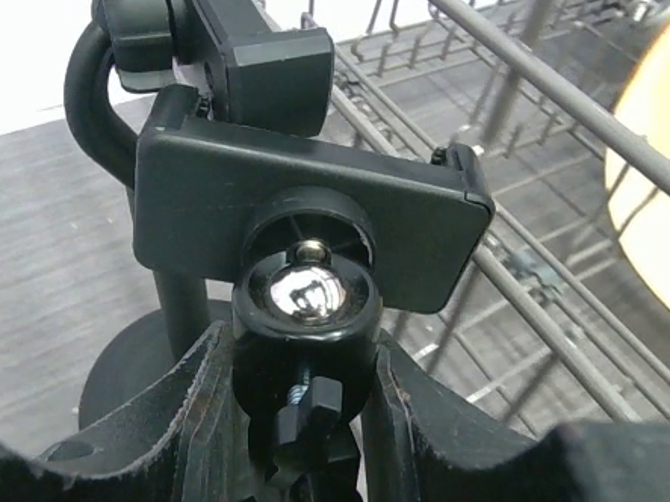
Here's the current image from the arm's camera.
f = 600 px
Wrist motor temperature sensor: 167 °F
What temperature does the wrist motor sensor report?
The wrist motor sensor reports 167 °F.
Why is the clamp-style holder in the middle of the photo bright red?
The holder is not red; it is black.
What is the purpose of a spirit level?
A spirit level is used to check whether a surface is perfectly horizontal or vertical.
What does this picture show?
The picture shows a black clamp-style holder with a ball joint, seen close up in front of a grey metal wire rack.
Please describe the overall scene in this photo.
A black holder with a rectangular clamp and a shiny metal ball in its joint fills the middle of the view, with dark gripper parts along the lower edge. Behind it are a metal wire rack and a grey surface with a wood-like grain. Part of a rounded, pale yellow object is visible at the right.
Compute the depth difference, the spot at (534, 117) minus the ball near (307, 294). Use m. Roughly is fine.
0.32 m
